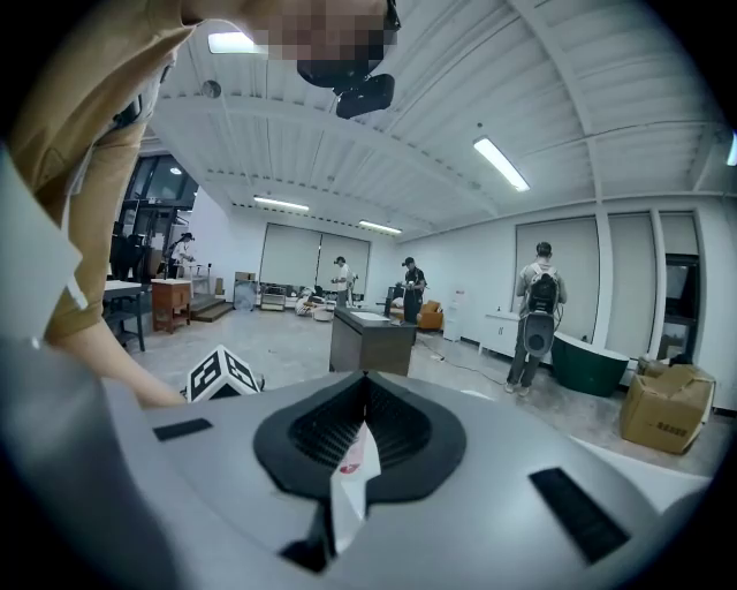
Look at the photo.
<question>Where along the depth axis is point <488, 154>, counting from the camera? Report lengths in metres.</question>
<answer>1.309 m</answer>
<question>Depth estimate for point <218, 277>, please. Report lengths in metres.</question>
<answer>3.960 m</answer>
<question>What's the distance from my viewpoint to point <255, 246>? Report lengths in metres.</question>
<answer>4.293 m</answer>
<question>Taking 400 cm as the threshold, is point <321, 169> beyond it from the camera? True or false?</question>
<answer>false</answer>
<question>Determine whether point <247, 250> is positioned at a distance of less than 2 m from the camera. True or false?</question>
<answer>false</answer>
